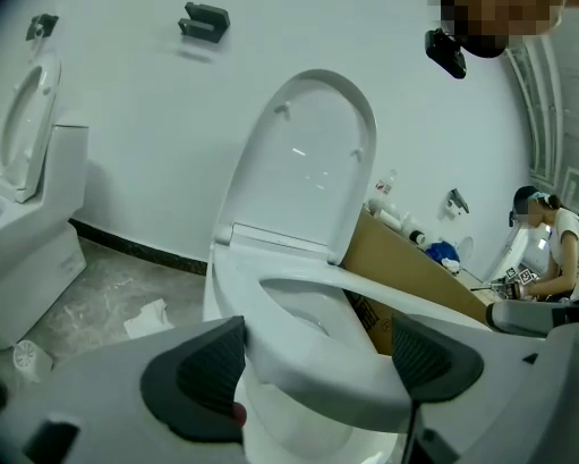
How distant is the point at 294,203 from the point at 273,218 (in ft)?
0.230

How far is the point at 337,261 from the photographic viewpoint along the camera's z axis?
534 mm

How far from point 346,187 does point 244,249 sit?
0.350m

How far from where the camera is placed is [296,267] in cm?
44.4

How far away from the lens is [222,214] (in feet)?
1.340

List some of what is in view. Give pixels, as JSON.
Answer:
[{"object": "bowl", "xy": [295, 457]}]

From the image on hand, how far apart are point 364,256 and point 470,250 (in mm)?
1030

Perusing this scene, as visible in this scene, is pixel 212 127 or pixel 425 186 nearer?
pixel 212 127

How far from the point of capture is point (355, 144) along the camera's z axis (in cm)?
47.1

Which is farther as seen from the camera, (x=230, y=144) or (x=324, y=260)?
(x=230, y=144)

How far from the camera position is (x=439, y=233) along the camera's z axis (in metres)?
1.036

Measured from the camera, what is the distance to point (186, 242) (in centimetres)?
77.0

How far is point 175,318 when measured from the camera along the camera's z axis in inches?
24.55

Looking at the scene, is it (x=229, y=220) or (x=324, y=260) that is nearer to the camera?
(x=229, y=220)

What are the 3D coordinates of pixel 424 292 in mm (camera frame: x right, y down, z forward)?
(283, 131, 286)

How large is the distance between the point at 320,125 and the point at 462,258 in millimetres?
1208

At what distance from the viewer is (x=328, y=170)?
47.7cm

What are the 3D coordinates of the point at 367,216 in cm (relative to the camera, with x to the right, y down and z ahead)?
(25.3, -5.3, 52.0)
